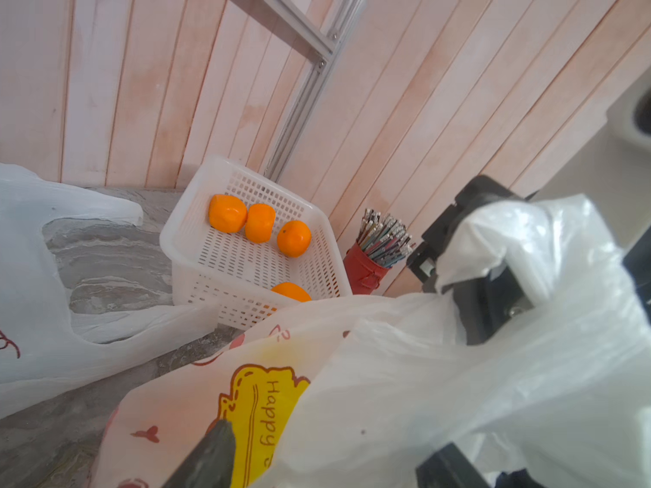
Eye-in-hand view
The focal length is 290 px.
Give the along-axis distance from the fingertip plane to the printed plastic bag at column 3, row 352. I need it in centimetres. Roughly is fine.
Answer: 11 cm
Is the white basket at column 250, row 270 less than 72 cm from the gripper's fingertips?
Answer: Yes
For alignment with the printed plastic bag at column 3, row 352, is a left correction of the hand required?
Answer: Yes
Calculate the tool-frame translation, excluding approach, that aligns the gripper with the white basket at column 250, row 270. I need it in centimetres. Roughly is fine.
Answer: Left 13 cm / down 15 cm
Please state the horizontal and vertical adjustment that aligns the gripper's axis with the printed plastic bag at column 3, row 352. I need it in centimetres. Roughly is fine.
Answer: Left 26 cm / down 8 cm
